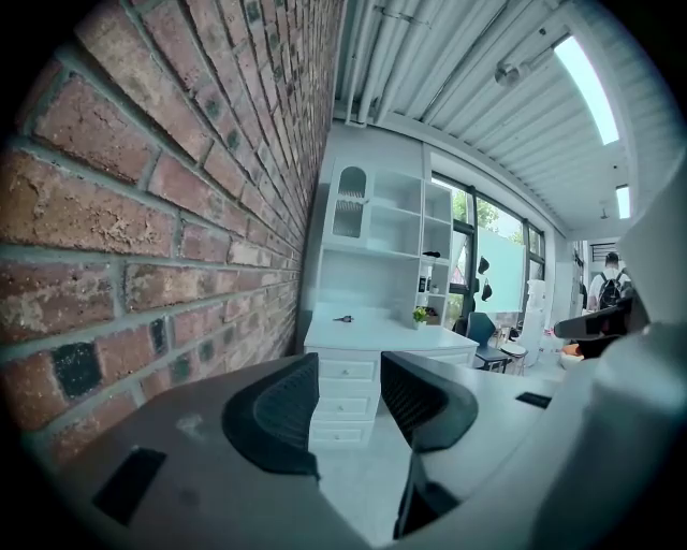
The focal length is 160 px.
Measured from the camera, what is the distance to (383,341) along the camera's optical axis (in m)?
0.779

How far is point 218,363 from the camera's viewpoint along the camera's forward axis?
231mm

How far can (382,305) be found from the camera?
1386 millimetres

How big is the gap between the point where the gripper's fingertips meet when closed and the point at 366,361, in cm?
67.6

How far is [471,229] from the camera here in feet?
5.953

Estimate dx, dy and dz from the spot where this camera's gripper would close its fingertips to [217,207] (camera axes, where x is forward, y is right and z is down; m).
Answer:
(0.090, -0.205, -0.155)

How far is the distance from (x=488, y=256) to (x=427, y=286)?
1698 millimetres

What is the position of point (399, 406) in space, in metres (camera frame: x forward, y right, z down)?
(0.071, 0.029, 0.072)

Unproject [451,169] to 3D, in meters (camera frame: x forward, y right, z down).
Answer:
(1.634, 1.341, -1.340)

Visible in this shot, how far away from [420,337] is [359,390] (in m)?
0.448

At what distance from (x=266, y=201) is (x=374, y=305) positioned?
118.9 centimetres

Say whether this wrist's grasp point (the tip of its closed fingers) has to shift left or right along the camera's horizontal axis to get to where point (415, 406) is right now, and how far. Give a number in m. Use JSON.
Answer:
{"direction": "right", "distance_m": 0.025}

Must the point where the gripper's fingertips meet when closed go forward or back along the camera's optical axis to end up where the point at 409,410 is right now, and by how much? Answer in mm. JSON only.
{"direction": "back", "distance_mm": 47}

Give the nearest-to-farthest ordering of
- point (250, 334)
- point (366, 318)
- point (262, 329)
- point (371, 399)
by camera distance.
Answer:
point (250, 334)
point (262, 329)
point (371, 399)
point (366, 318)

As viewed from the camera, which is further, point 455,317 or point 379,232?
point 455,317

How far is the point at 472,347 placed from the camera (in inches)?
29.89

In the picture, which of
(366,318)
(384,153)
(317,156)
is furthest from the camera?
(384,153)

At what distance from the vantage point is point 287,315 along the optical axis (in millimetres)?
825

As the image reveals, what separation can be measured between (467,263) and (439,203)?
1.136m

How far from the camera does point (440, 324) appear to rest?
1115mm

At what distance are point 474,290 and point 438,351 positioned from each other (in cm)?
167.0

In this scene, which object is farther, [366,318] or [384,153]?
[384,153]

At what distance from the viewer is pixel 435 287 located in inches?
45.05

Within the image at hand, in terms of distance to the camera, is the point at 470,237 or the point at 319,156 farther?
the point at 470,237

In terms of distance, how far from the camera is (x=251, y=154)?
24.8cm

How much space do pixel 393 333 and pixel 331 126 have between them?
192.2 cm

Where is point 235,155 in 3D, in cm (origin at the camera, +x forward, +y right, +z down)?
(20.3, -18.4, -19.9)
